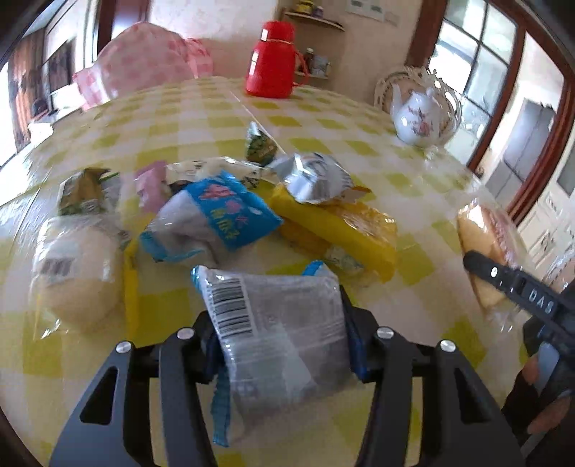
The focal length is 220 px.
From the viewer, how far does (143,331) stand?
108mm

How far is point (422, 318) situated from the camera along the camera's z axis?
15.1 centimetres

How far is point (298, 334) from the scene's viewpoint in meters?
0.083

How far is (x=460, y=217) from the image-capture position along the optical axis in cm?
15.2

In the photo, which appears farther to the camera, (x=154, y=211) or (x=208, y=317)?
(x=154, y=211)

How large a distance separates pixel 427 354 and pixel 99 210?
20.0 cm

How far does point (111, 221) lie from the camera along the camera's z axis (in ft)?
0.371

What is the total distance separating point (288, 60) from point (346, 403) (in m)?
0.661

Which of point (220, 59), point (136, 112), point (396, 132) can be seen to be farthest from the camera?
point (220, 59)

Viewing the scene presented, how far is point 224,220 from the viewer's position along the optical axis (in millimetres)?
128

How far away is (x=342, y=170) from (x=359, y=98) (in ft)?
4.434

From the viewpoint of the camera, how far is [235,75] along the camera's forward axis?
98.8 centimetres

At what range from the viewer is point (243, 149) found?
0.277 metres

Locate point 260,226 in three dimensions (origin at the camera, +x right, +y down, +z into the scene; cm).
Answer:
(-1.6, -0.6, 13.4)

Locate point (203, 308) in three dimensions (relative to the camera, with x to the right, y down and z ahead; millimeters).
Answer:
(-53, 46, 129)

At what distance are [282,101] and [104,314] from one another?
577 mm

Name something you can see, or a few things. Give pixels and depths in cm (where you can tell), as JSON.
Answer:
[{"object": "blue-and-white snack bag", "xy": [212, 222], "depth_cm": 12.6}, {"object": "barcode", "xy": [57, 266]}, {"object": "green-brown packet", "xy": [82, 190]}, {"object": "pink wrapper", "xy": [152, 186], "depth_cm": 16.5}, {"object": "silver foil packet", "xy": [312, 176], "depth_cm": 13.2}, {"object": "small green triangular packet", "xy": [258, 143], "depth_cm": 22.4}]

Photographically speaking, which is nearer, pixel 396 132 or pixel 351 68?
pixel 396 132
